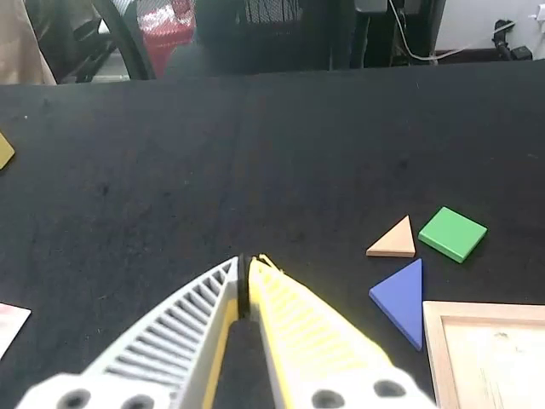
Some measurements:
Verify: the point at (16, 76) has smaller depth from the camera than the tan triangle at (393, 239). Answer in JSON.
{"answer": false}
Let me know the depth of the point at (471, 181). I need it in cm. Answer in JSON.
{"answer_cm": 33.8}
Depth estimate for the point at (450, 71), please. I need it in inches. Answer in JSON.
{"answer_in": 17.7}
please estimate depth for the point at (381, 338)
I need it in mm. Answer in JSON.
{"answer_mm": 259}
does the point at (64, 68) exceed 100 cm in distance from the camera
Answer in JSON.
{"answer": true}
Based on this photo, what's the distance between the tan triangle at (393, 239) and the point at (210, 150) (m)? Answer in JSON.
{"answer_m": 0.207}
